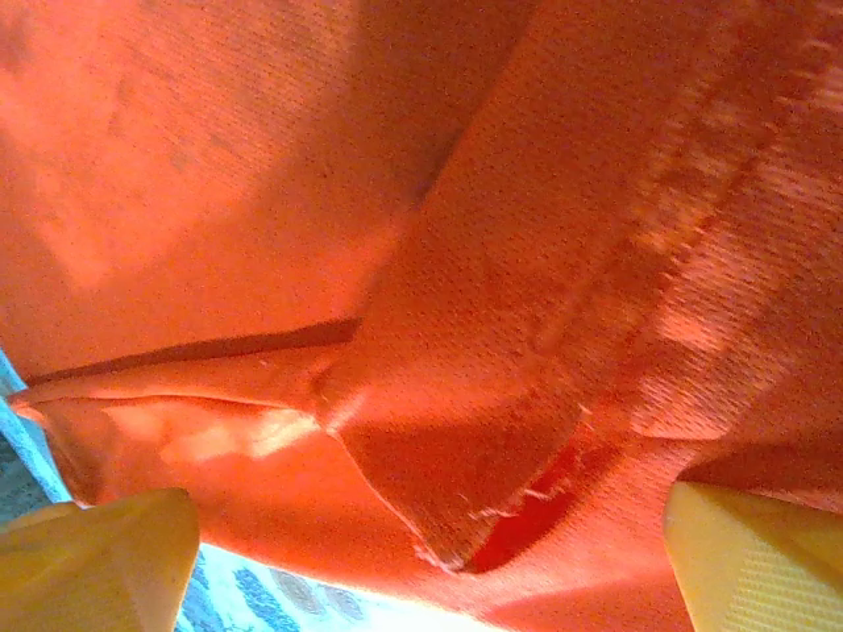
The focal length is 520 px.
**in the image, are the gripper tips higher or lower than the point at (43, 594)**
higher

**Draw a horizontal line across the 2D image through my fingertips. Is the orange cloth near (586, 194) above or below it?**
above

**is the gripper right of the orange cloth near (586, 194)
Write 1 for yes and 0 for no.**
0

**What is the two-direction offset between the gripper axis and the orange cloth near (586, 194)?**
26 mm right / 54 mm up

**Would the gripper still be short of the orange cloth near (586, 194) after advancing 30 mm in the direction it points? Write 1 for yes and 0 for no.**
0

